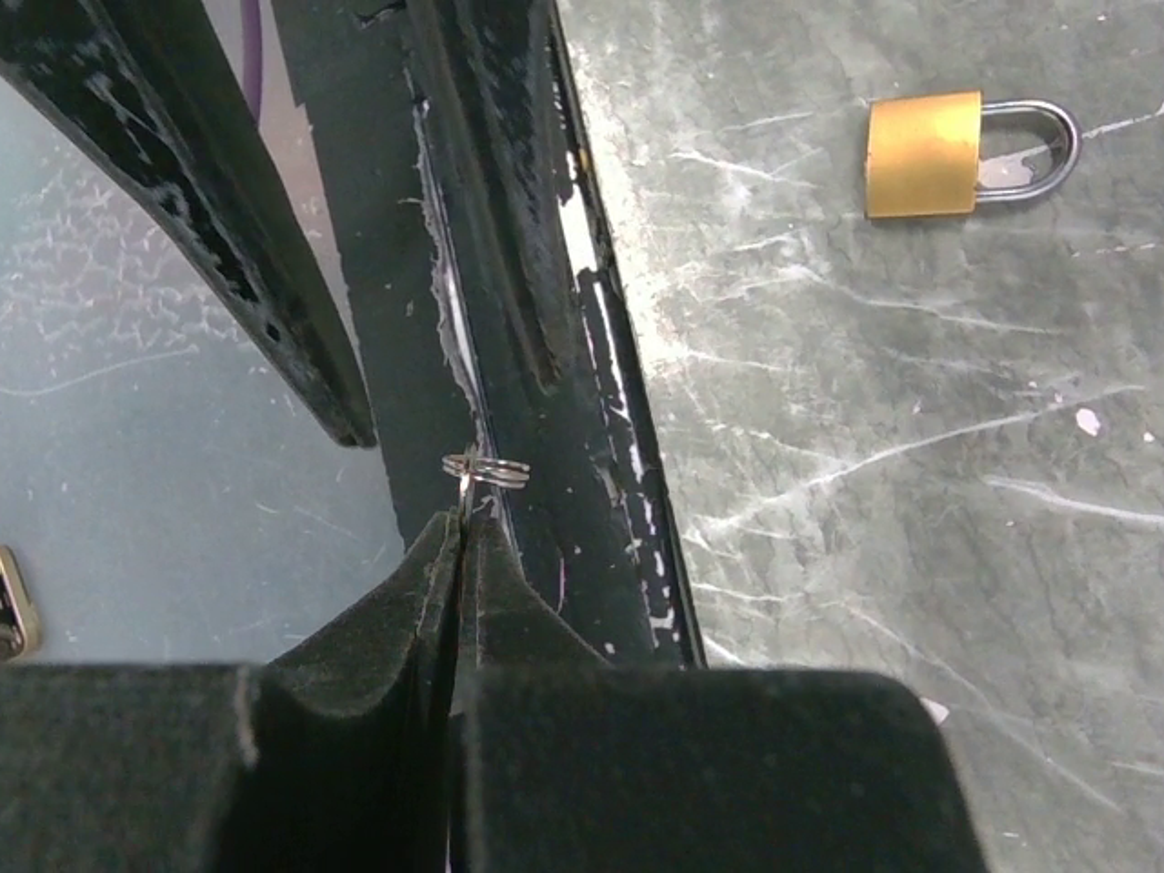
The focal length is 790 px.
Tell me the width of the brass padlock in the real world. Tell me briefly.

Close to 0.035 meters.

